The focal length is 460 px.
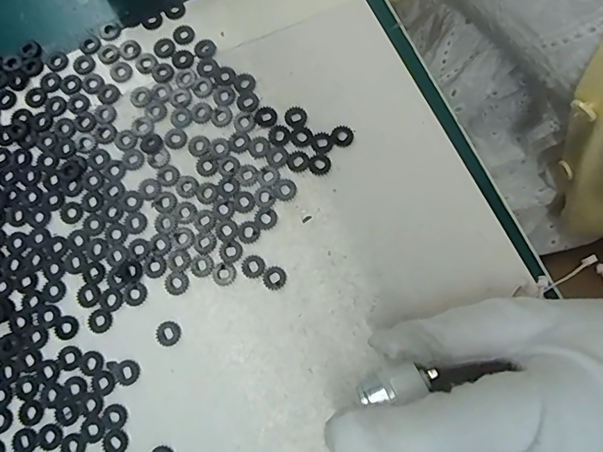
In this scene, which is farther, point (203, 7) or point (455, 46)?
point (455, 46)

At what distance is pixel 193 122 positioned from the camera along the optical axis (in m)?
0.22

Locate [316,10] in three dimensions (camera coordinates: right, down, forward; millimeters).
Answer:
(8, -112, 234)

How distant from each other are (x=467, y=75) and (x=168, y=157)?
0.18 meters

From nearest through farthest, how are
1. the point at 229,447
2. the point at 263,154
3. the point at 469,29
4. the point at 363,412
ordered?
the point at 363,412 < the point at 229,447 < the point at 263,154 < the point at 469,29

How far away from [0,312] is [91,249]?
47 millimetres

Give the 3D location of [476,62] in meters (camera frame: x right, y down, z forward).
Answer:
(0.104, -0.097, 0.268)

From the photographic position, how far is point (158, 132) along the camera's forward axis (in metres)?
0.22

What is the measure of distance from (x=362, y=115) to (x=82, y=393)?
18.0 cm

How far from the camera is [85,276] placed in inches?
8.35

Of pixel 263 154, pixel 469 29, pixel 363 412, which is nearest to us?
pixel 363 412

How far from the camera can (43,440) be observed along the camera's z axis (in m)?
0.20

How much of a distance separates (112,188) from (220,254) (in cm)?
6.2

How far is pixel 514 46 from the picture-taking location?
0.722 feet

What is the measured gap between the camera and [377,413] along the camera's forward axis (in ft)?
0.52

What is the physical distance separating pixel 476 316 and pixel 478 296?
26 millimetres

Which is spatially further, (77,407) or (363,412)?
(77,407)

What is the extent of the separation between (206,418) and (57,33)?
20.5 cm

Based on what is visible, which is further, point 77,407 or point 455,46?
point 455,46

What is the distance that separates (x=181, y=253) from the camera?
21.2 cm

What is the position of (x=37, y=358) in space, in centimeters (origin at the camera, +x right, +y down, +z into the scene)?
(-11.7, 5.9, 20.6)

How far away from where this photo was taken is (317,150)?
0.22 m

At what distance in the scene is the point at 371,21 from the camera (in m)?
0.23
